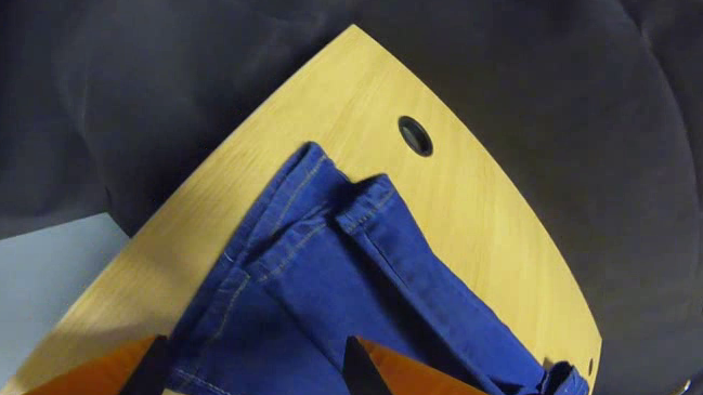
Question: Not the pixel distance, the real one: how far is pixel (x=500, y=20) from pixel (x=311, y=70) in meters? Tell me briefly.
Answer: Pixel (x=500, y=20) and pixel (x=311, y=70) are 0.261 meters apart.

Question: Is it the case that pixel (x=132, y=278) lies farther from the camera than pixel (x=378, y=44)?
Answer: no

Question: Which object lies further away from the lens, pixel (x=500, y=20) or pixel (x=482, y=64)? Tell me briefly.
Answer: Ranking pixel (x=500, y=20) and pixel (x=482, y=64) by depth, the farther comes out as pixel (x=482, y=64).

